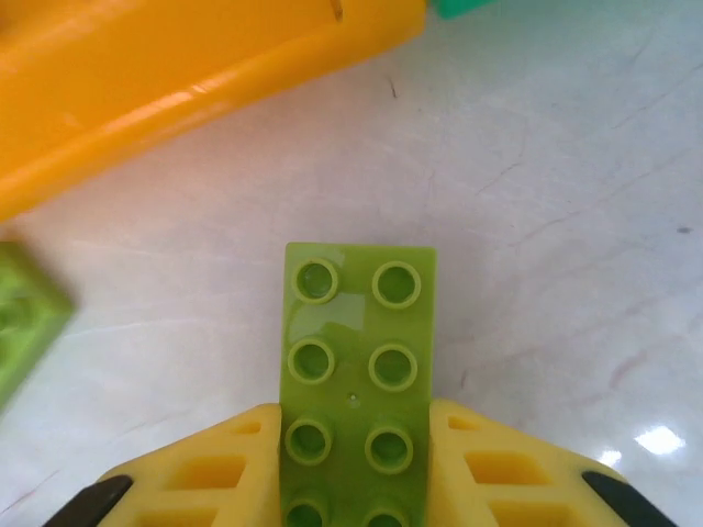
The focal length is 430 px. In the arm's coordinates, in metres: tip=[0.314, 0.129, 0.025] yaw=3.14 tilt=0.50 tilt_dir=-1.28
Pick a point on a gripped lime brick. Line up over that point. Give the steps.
Gripped lime brick: pixel (357, 351)
Spot straight below the gripper: (353, 427)
Error right in the image ≈ 0.002 m
Error up in the image ≈ 0.017 m
Image right, in the arm's axes = (cos(yaw), sin(yaw)) = (cos(3.14), sin(3.14)) = (-1.000, 0.002)
Image up, in the arm's axes = (-sin(yaw), cos(yaw)) = (-0.002, -1.000)
Move = error right × image right + error up × image up = 0.002 × (-1.000, 0.002) + 0.017 × (-0.002, -1.000) = (-0.002, -0.017) m
Goal = tip + move = (0.314, 0.129) + (-0.002, -0.017) = (0.312, 0.112) m
Distance to move = √((-0.002)² + (-0.017)²) = 0.017 m
Lined up before the move (within 0.02 m)? 0.017 < 0.02, so yes
